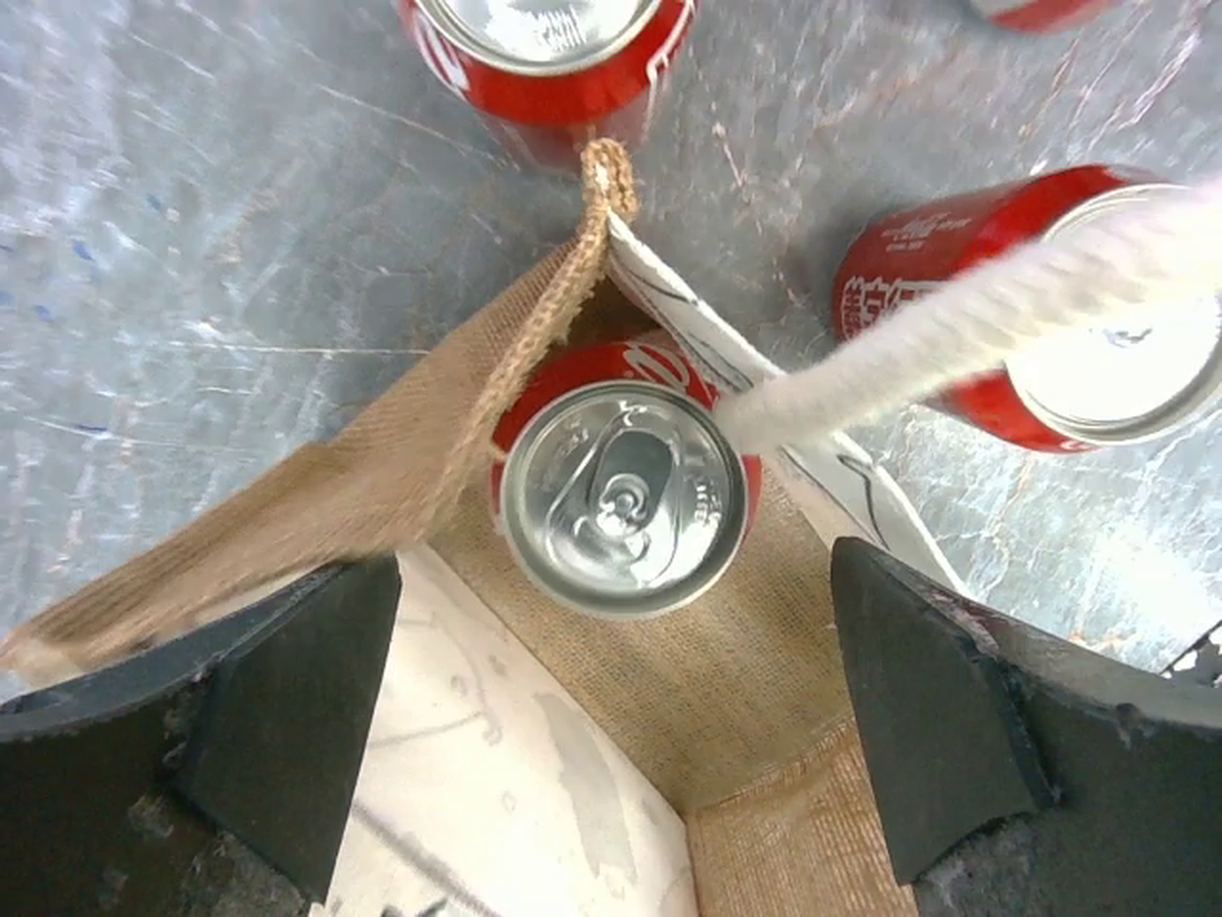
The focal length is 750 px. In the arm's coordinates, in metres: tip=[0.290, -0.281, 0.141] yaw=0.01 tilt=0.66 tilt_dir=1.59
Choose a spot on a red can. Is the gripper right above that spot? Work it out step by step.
Red can: pixel (619, 497)
Where the gripper would land: (611, 536)
Gap right in the image ≈ 0.001 m
Gap up in the image ≈ 0.009 m
Image right, in the arm's axes = (cos(yaw), sin(yaw)) = (cos(0.01), sin(0.01)) = (1.000, 0.010)
Image up, in the arm's axes = (-sin(yaw), cos(yaw)) = (-0.010, 1.000)
Move = gap right · image right + gap up · image up = 0.001 · (1.000, 0.010) + 0.009 · (-0.010, 1.000) = (0.001, 0.009) m
New position = tip + move = (0.290, -0.281) + (0.001, 0.009) = (0.291, -0.272) m
Distance to move = √(0.001² + 0.009²) = 0.009 m
Lined up (within 0.02 m)? 0.009 < 0.02, so yes
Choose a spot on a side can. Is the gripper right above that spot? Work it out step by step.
Side can: pixel (1093, 383)
Where the gripper would land: (611, 536)
Gap right in the image ≈ 0.102 m
Gap up in the image ≈ 0.032 m
Image right, in the arm's axes = (cos(yaw), sin(yaw)) = (cos(0.01), sin(0.01)) = (1.000, 0.010)
Image up, in the arm's axes = (-sin(yaw), cos(yaw)) = (-0.010, 1.000)
Move = gap right · image right + gap up · image up = 0.102 · (1.000, 0.010) + 0.032 · (-0.010, 1.000) = (0.102, 0.033) m
New position = tip + move = (0.290, -0.281) + (0.102, 0.033) = (0.392, -0.248) m
Distance to move = √(0.102² + 0.033²) = 0.107 m
Lined up (within 0.02 m)? 0.107 ≥ 0.02, so no
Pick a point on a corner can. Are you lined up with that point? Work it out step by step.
Corner can: pixel (545, 50)
Where the gripper would land: (611, 536)
Gap right in the image ≈ -0.012 m
Gap up in the image ≈ 0.096 m
Image right, in the arm's axes = (cos(yaw), sin(yaw)) = (cos(0.01), sin(0.01)) = (1.000, 0.010)
Image up, in the arm's axes = (-sin(yaw), cos(yaw)) = (-0.010, 1.000)
Move = gap right · image right + gap up · image up = -0.012 · (1.000, 0.010) + 0.096 · (-0.010, 1.000) = (-0.013, 0.096) m
New position = tip + move = (0.290, -0.281) + (-0.013, 0.096) = (0.277, -0.185) m
Distance to move = √((-0.013)² + 0.096²) = 0.097 m
Lined up (within 0.02 m)? 0.097 ≥ 0.02, so no
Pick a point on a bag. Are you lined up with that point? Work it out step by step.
Bag: pixel (755, 738)
Where the gripper would land: (611, 536)
Gap right in the image ≈ 0.056 m
Gap up in the image ≈ -0.126 m
Image right, in the arm's axes = (cos(yaw), sin(yaw)) = (cos(0.01), sin(0.01)) = (1.000, 0.010)
Image up, in the arm's axes = (-sin(yaw), cos(yaw)) = (-0.010, 1.000)
Move = gap right · image right + gap up · image up = 0.056 · (1.000, 0.010) + (-0.126) · (-0.010, 1.000) = (0.057, -0.125) m
New position = tip + move = (0.290, -0.281) + (0.057, -0.125) = (0.347, -0.406) m
Distance to move = √(0.057² + (-0.125)²) = 0.137 m
Lined up (within 0.02 m)? 0.137 ≥ 0.02, so no
